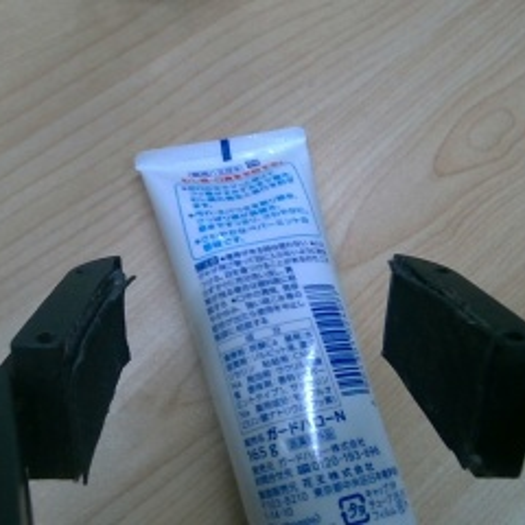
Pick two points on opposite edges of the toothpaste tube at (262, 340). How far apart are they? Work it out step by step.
Actual span ≈ 4.2 cm
Edges: (202, 358), (345, 318)
Apparent span = sqrt((345 - 202)^2 + (358 - 318)^2) = 148 px
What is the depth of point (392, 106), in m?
0.187
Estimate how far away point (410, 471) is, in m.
0.143
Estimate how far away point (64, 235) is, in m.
0.165
